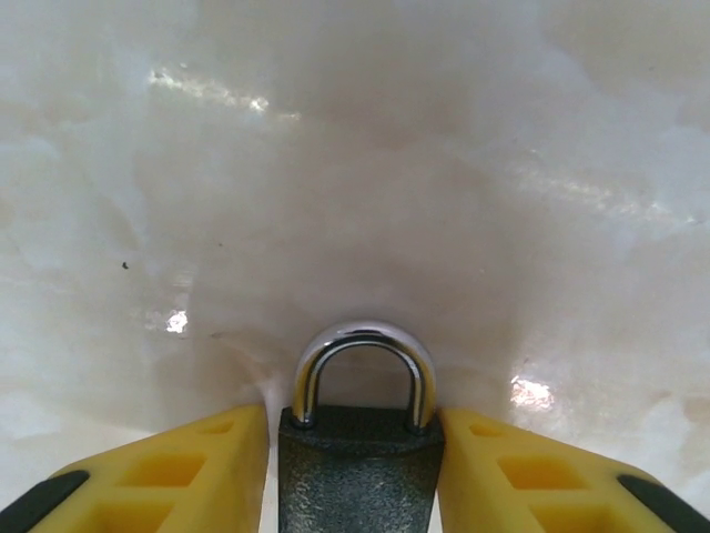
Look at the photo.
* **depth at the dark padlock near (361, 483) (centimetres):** 8.3
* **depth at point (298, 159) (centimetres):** 7.2
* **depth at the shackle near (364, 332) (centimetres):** 7.9
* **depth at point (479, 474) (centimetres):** 6.5
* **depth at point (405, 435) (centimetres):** 8.3
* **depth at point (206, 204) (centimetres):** 7.6
